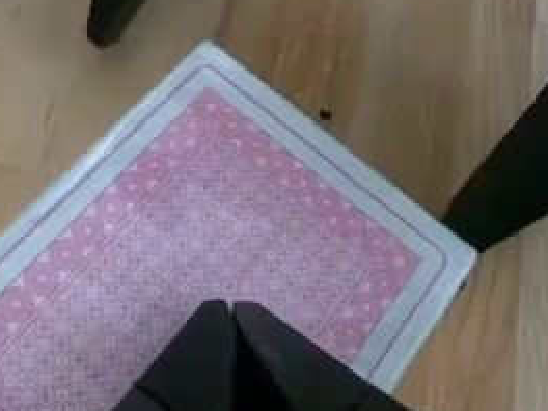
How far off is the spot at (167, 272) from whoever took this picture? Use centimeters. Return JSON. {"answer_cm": 10.8}
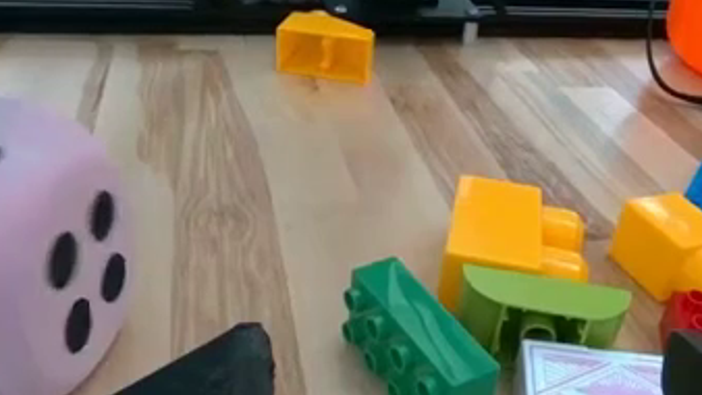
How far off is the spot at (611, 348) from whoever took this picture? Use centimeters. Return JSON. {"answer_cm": 26.0}
